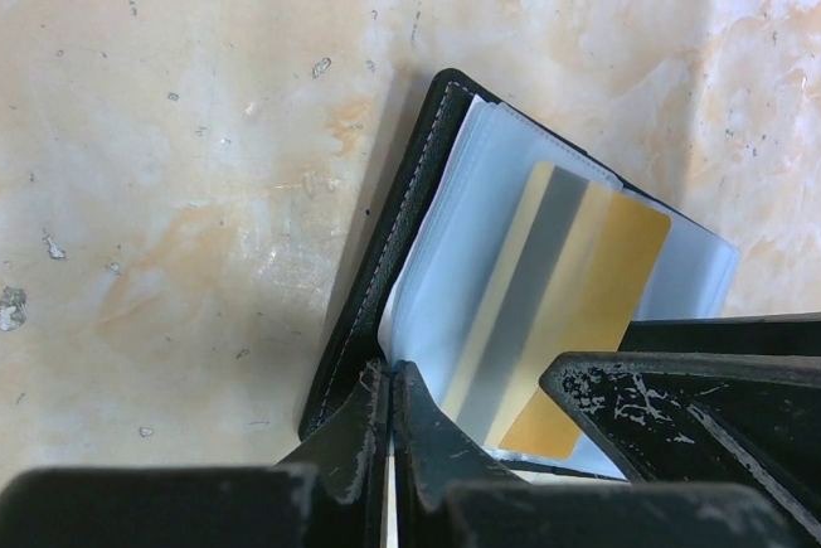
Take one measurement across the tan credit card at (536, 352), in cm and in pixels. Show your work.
True size ≈ 8.4 cm
Opposite edges: (498, 444), (606, 188)
Size in pixels = √((606 - 498)² + (444 - 188)²) = 278 px
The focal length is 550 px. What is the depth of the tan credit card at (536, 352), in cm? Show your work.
Distance = focal length × true size / size in pixels = 550 × 8.4 / 278 = 16.6 cm
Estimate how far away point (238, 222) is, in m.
0.128
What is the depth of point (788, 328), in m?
0.154
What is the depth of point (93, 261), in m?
0.115
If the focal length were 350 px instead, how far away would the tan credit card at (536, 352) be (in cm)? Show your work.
Distance = focal length × true size / size in pixels = 350 × 8.4 / 278 = 10.6 cm
